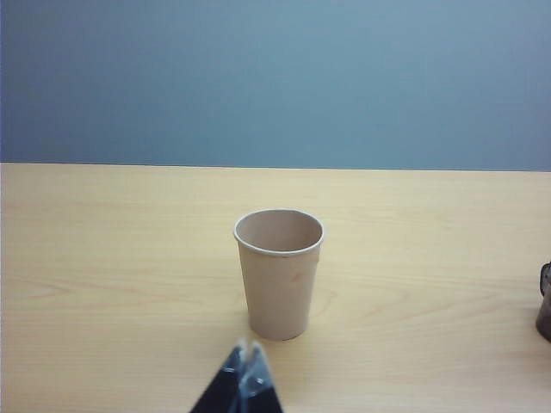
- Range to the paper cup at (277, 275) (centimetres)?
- 28.9 cm
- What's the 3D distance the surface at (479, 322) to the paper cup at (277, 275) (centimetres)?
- 19.9 cm
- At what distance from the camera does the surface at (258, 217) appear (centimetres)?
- 34.2 cm
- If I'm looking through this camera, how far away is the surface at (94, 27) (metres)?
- 0.632 m
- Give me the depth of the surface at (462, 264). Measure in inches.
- 17.2 in
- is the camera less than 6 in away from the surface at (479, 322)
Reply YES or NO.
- NO
